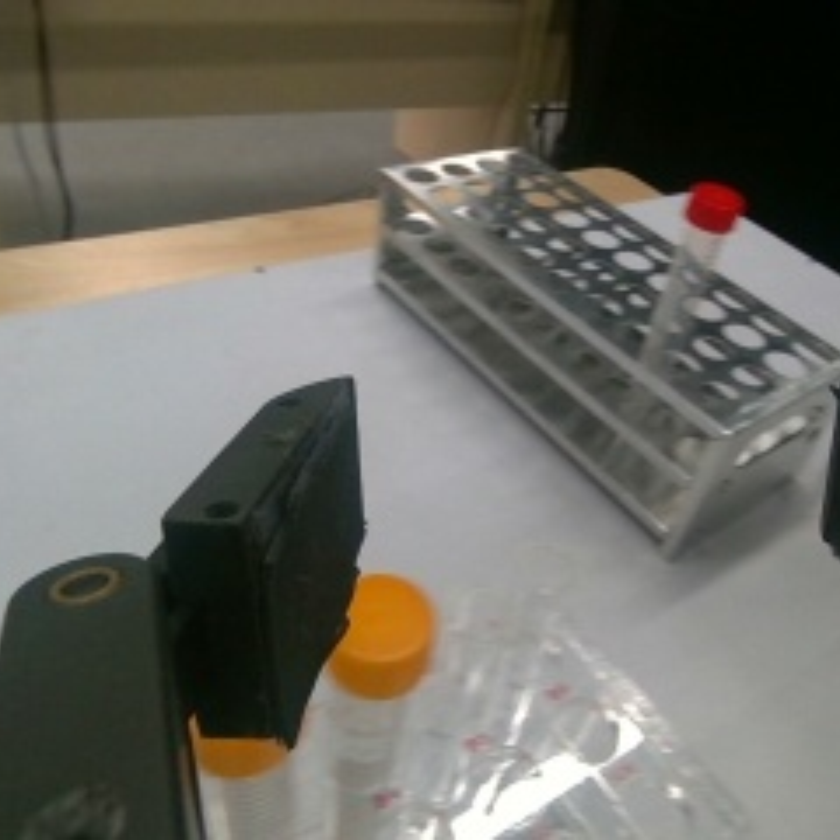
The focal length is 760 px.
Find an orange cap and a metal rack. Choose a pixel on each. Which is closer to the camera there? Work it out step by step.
Orange cap: pixel (379, 656), depth ≈ 13.3 cm
Metal rack: pixel (526, 271), depth ≈ 34.9 cm
Compare the depths: 13.3 < 34.9
Closer: orange cap
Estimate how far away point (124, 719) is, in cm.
5.1
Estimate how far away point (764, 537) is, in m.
0.349
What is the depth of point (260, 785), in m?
0.132
